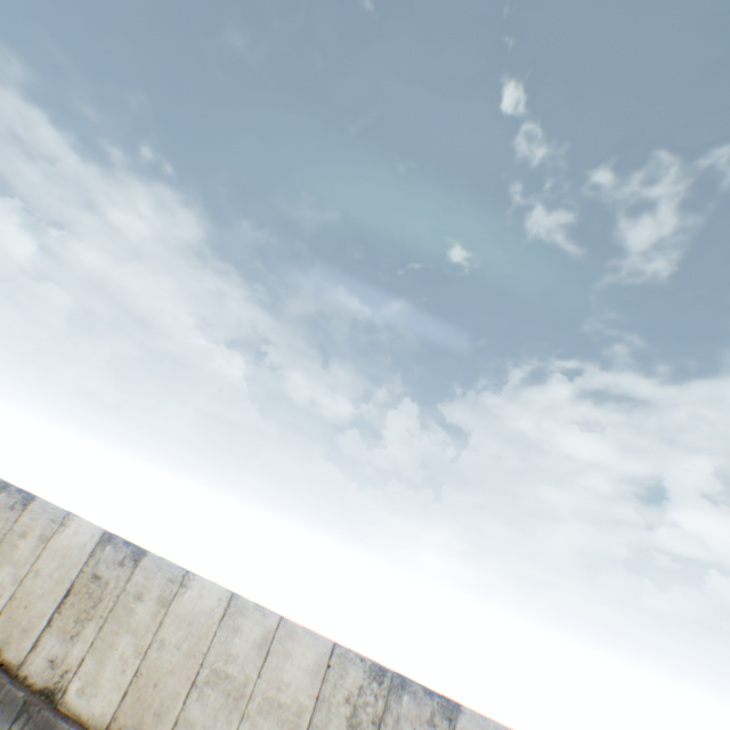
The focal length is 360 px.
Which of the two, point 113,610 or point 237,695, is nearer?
point 237,695

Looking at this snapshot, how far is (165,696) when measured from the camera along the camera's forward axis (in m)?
7.16

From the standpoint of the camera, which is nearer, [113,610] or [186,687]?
[186,687]

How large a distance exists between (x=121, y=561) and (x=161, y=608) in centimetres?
154

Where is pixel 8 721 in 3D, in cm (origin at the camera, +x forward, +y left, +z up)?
(720, 703, -703)

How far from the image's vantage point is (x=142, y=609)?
7953 mm

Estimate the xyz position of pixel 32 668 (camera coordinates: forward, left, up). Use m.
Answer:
(7.62, 6.95, -6.35)

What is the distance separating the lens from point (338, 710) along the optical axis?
6785mm

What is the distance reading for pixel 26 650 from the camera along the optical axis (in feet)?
25.6

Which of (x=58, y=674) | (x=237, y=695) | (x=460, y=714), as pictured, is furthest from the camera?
(x=58, y=674)

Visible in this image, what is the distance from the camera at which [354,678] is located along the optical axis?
6.99 metres

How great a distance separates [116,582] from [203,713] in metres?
3.34

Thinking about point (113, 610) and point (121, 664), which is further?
point (113, 610)

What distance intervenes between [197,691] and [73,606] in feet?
11.6

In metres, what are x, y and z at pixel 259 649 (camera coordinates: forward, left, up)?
(7.37, 2.13, -5.75)

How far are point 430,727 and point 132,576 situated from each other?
690 centimetres

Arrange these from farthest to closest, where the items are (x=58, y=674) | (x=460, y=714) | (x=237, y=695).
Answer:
(x=58, y=674)
(x=237, y=695)
(x=460, y=714)

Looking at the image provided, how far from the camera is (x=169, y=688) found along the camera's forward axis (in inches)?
284

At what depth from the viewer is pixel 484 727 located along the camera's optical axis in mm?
6461

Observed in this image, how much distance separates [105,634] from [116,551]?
63.7 inches

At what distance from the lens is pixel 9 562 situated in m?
8.75

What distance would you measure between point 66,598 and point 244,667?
4505 mm

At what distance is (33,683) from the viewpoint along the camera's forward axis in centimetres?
750
